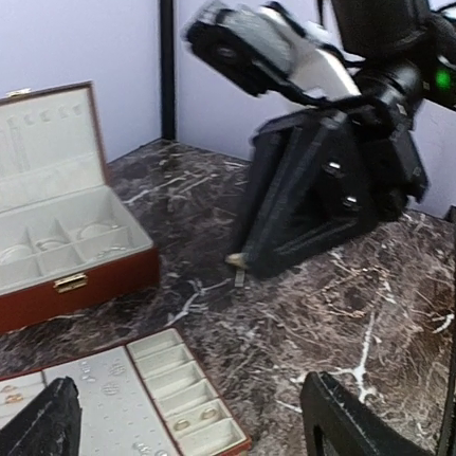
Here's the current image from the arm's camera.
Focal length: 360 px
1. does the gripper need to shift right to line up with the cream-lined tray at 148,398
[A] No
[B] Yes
A
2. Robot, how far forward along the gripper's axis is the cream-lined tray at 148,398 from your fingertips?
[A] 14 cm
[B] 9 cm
A
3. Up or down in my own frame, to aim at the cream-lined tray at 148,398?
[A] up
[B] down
B
